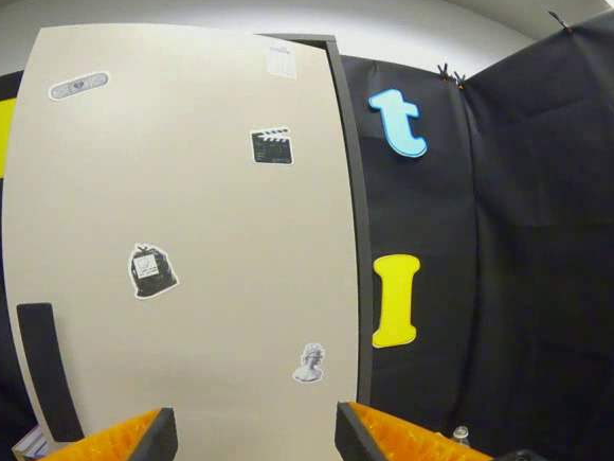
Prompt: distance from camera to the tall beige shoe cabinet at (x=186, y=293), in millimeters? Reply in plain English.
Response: Measured from the camera, the tall beige shoe cabinet at (x=186, y=293) is 309 mm away.

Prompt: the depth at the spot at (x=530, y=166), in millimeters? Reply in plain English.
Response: The distance between the lens and the spot at (x=530, y=166) is 917 mm.

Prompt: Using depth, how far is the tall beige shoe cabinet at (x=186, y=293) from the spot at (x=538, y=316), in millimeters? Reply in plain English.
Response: The distance separating the tall beige shoe cabinet at (x=186, y=293) and the spot at (x=538, y=316) is roughly 1035 mm.

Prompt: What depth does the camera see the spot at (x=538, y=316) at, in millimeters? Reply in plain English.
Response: The z-distance from the camera to the spot at (x=538, y=316) is 873 mm.

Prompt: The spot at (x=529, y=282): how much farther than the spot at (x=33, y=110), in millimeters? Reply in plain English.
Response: Behind the spot at (x=33, y=110), at a greater camera distance, sits the spot at (x=529, y=282), by 677 mm.

